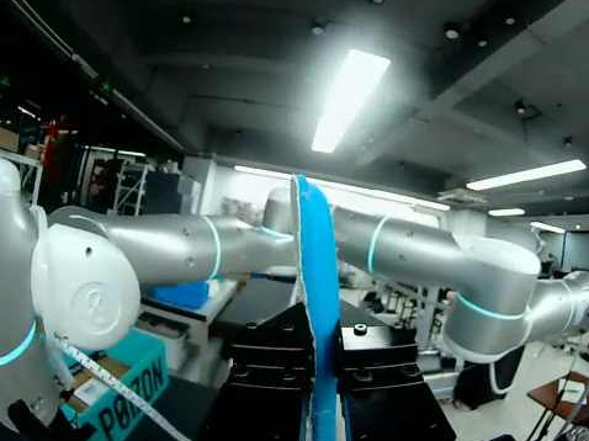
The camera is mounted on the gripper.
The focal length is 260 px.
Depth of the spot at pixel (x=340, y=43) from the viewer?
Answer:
The camera sees the spot at pixel (x=340, y=43) at a depth of 6.6 feet.
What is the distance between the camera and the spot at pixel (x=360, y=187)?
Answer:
The scene depth at the spot at pixel (x=360, y=187) is 15.9 feet.
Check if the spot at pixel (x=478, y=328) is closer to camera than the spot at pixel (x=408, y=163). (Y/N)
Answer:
Y
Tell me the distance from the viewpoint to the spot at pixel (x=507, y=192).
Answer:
The camera's distance to the spot at pixel (x=507, y=192) comes out to 13.3 feet.
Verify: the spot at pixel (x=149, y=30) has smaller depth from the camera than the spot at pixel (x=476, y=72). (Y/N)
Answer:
N
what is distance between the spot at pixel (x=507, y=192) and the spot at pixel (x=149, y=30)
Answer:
Going straight from the spot at pixel (x=507, y=192) to the spot at pixel (x=149, y=30) covers 21.7 feet.
